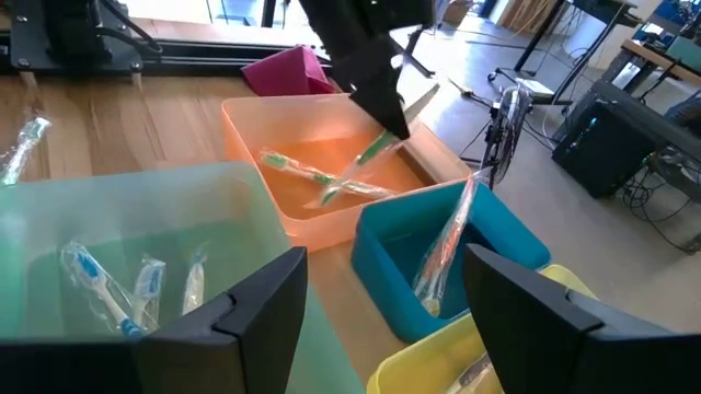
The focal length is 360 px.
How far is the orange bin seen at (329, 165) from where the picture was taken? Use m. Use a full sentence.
The z-distance from the camera to the orange bin seen at (329, 165) is 0.464 meters.

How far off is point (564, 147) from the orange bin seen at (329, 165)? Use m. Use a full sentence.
The segment joining the orange bin seen at (329, 165) and point (564, 147) has a length of 2.727 meters.

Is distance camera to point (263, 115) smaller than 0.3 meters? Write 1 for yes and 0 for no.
0

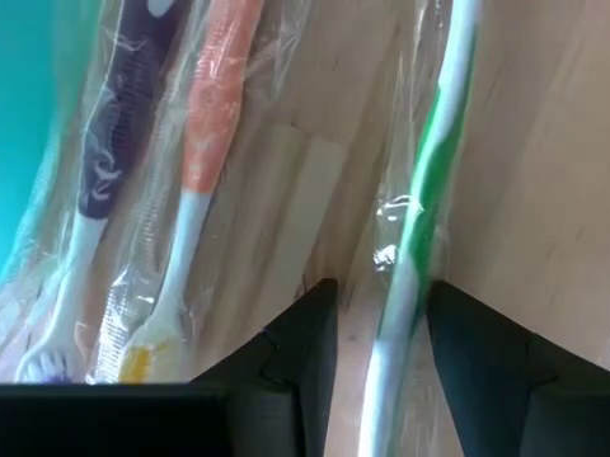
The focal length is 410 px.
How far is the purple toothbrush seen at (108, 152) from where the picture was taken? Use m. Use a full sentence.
The z-distance from the camera to the purple toothbrush seen at (108, 152) is 0.102 meters.

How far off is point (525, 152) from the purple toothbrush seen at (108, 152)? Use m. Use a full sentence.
The segment joining the purple toothbrush seen at (108, 152) and point (525, 152) has a length of 0.102 meters.

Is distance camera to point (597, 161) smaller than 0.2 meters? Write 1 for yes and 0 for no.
1

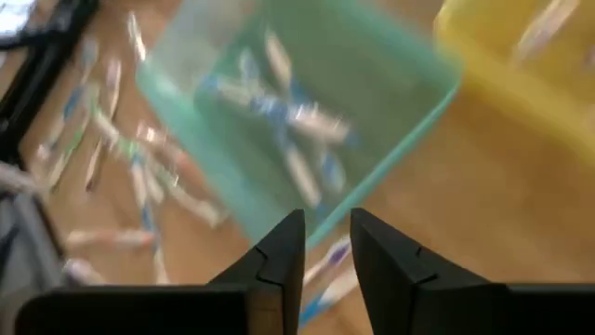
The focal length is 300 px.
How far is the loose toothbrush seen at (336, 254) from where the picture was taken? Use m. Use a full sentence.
The z-distance from the camera to the loose toothbrush seen at (336, 254) is 0.260 meters.

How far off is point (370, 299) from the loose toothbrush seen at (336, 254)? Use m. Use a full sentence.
The segment joining the loose toothbrush seen at (336, 254) and point (370, 299) has a length of 0.181 meters.

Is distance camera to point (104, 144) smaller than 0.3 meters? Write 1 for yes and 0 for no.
0

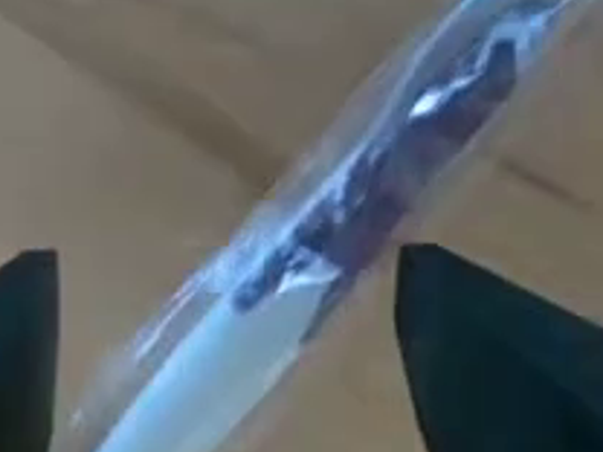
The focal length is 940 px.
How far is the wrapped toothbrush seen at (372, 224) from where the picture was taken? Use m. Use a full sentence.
The z-distance from the camera to the wrapped toothbrush seen at (372, 224) is 0.130 meters.

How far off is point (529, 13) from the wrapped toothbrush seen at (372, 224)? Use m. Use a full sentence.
The segment joining the wrapped toothbrush seen at (372, 224) and point (529, 13) has a length of 0.034 meters.

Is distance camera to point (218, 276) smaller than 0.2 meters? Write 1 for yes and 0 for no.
1

